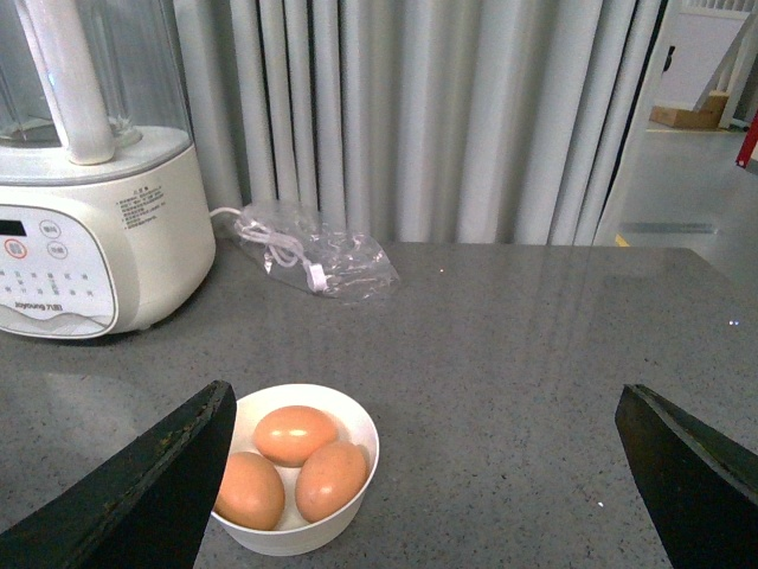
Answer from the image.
The horizontal offset in the image from the tool tip to the white blender is 24.3 centimetres left.
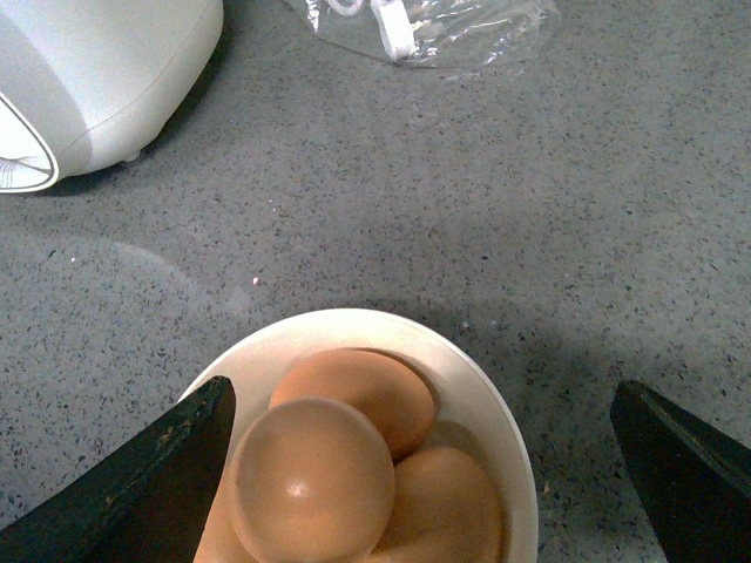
The horizontal offset in the image from the tool tip to the bowl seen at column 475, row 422 is 2.3 centimetres right.
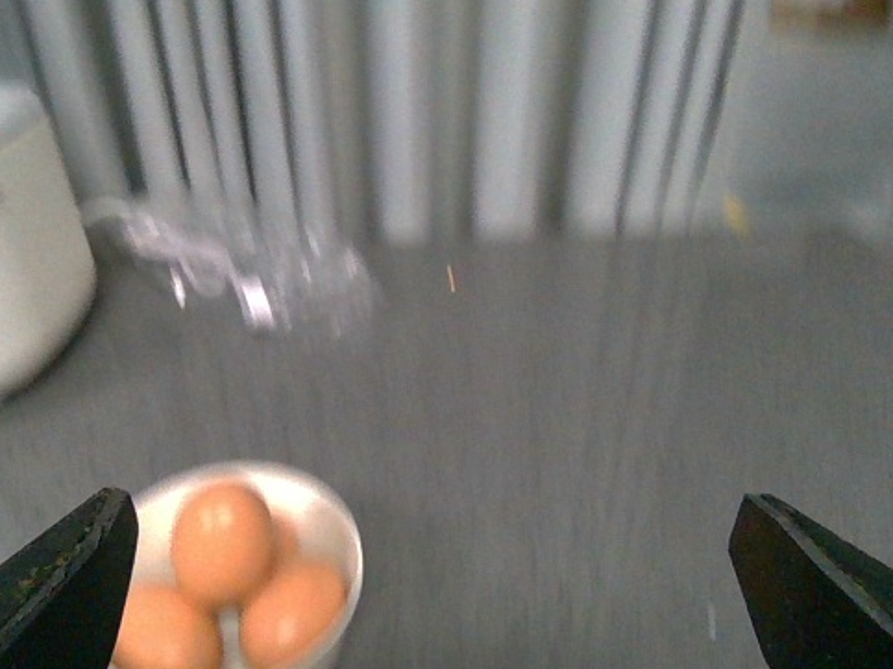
The horizontal offset in the image from the tool tip to the egg seen at column 169, row 642 is 8.2 centimetres left.
